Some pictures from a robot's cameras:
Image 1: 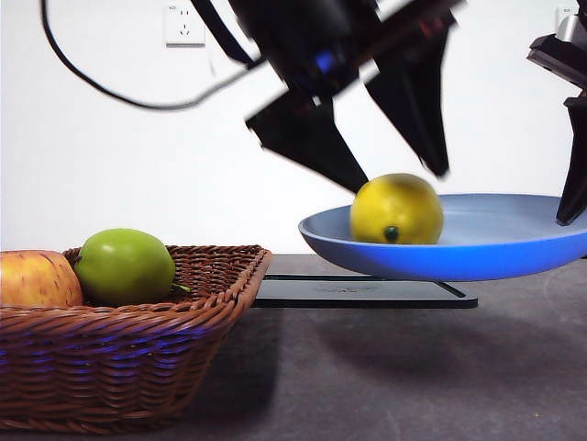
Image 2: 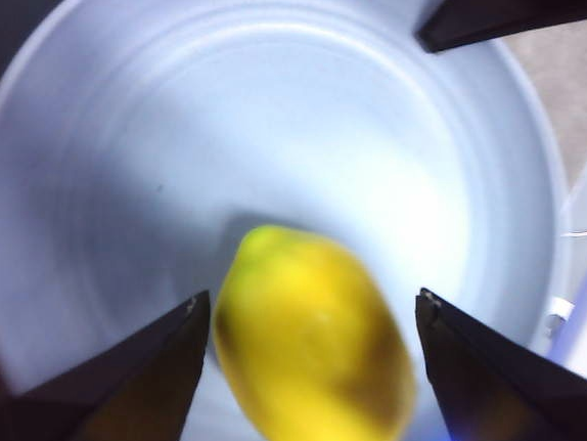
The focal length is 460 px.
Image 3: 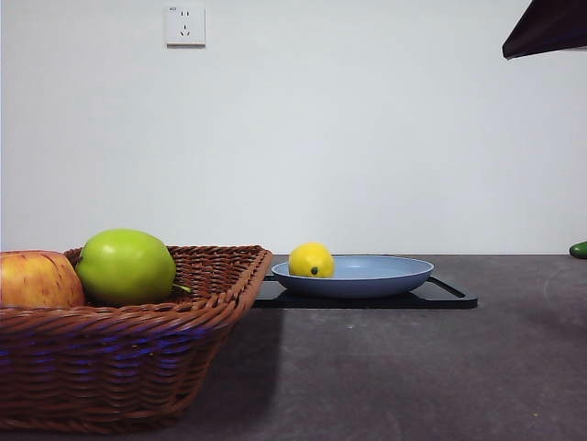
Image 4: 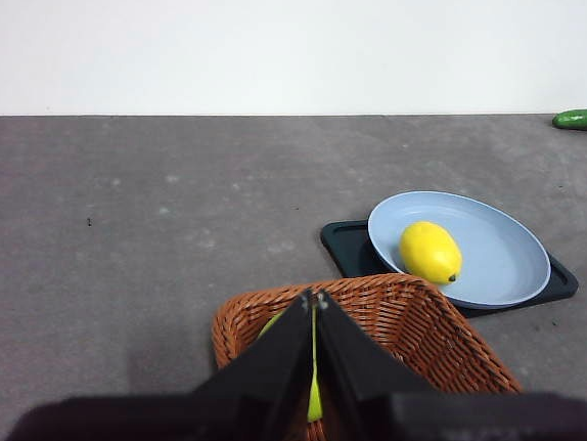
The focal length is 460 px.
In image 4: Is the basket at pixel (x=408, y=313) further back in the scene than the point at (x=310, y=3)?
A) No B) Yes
A) No
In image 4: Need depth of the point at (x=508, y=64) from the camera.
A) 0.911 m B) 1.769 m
A) 0.911 m
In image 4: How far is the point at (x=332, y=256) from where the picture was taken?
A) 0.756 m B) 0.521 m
B) 0.521 m
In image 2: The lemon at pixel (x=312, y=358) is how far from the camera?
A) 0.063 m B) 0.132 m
B) 0.132 m
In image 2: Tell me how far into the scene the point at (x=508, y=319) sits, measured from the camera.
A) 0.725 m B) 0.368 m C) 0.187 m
C) 0.187 m
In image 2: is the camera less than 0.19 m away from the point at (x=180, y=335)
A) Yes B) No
A) Yes
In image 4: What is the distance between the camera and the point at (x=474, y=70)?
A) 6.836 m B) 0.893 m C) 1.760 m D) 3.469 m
B) 0.893 m
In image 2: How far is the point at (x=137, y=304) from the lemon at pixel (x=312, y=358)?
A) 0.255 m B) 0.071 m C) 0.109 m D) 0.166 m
B) 0.071 m
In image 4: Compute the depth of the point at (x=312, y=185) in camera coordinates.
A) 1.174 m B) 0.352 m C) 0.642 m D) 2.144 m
C) 0.642 m
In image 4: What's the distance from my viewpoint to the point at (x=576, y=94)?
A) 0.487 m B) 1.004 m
B) 1.004 m
